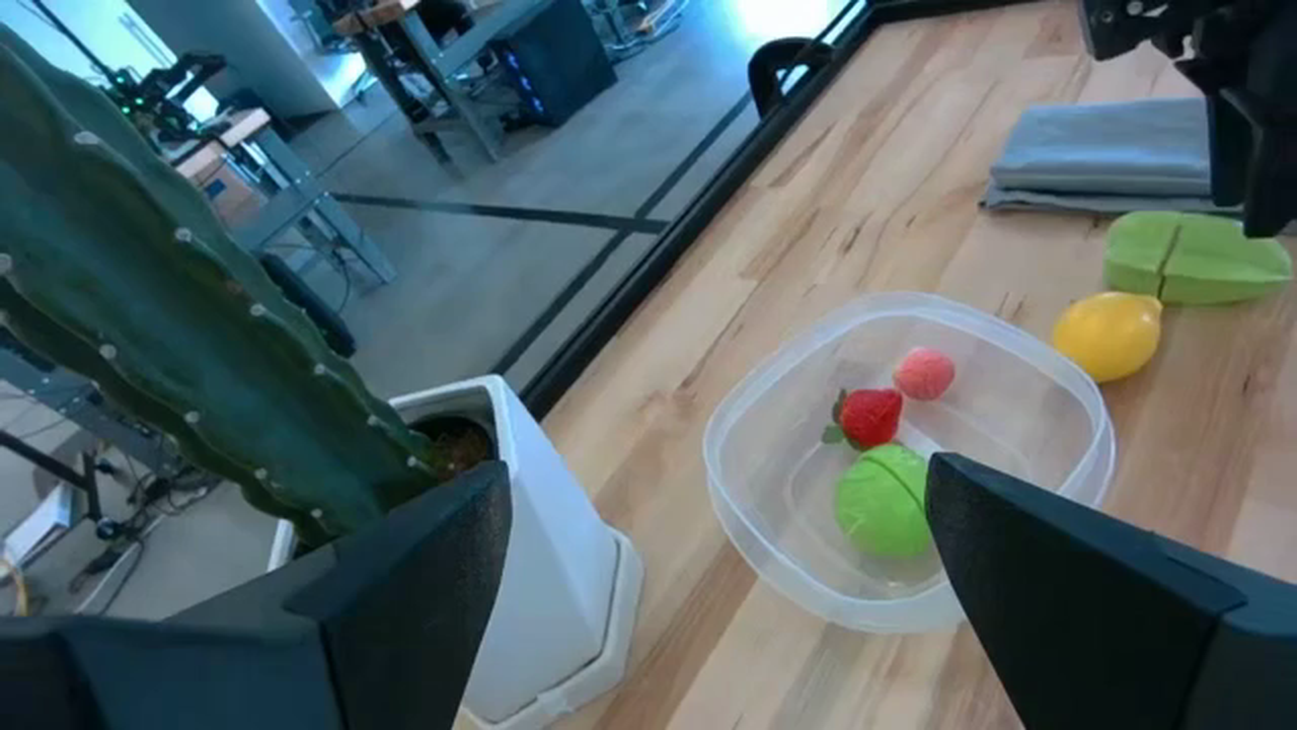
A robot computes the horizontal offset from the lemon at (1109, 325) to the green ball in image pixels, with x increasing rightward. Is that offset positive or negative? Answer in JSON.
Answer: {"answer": "negative"}
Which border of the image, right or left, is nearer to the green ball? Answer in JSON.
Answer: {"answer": "right"}
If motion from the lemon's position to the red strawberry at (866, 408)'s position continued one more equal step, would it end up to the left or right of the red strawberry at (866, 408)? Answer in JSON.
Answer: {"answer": "left"}
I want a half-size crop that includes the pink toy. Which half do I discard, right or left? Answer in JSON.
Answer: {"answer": "left"}
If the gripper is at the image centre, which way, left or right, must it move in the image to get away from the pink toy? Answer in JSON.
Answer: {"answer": "left"}
